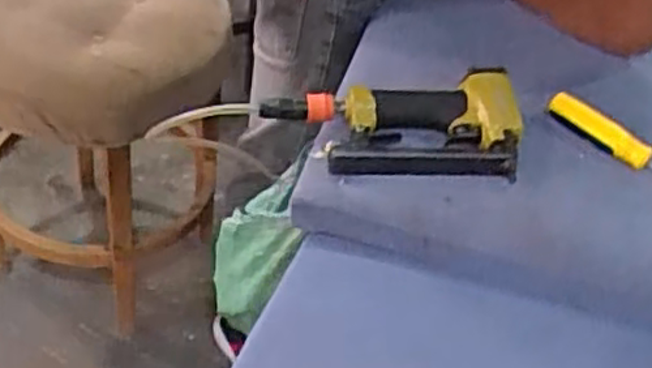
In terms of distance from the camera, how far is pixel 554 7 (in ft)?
3.223

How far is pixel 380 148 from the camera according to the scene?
82.6 cm

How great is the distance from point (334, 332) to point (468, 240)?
0.521 feet

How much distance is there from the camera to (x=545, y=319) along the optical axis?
2.412 ft

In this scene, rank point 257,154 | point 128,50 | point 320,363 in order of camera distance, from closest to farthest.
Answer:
point 320,363
point 257,154
point 128,50

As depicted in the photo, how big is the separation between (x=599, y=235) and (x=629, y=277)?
0.048 metres

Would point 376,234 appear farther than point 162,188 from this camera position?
No

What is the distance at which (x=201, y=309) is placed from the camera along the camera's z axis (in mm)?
1623

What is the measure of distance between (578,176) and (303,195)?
266 mm

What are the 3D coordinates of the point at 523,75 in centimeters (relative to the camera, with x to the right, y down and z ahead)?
(21.3, -11.7, 94.9)

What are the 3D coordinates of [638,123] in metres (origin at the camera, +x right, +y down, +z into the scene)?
(0.319, -0.061, 0.902)

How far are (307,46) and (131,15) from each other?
17.54 inches

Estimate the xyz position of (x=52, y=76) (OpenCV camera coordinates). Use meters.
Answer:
(-0.423, -0.166, 1.308)

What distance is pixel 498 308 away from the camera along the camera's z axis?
744 millimetres

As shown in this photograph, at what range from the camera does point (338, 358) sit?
2.284 feet

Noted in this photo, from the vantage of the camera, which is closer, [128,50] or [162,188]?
[128,50]

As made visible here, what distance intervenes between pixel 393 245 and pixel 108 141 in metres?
0.610

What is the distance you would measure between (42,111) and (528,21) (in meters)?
0.679

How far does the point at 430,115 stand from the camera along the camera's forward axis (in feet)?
2.797

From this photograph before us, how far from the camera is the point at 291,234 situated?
977 mm

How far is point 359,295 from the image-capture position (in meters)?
0.746

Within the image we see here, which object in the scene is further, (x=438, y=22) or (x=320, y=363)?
(x=438, y=22)

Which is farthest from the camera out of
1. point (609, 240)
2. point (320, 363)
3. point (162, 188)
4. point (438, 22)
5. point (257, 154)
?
point (162, 188)
